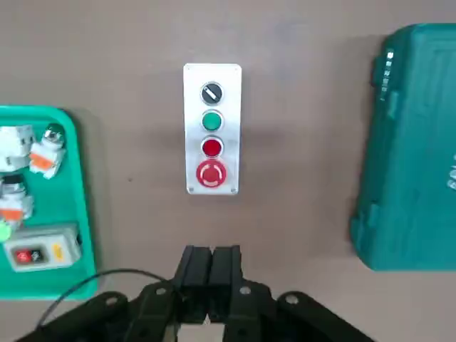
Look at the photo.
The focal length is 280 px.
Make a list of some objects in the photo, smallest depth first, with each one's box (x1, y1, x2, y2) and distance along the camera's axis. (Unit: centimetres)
push button control panel: [183, 63, 242, 195]; 32.1 cm
teal plastic case: [351, 24, 456, 271]; 39.0 cm
white orange switch block: [30, 123, 66, 179]; 40.8 cm
push button control panel: [3, 224, 81, 272]; 42.6 cm
white orange switch block: [0, 175, 33, 230]; 43.0 cm
green plastic tray: [0, 105, 98, 300]; 45.3 cm

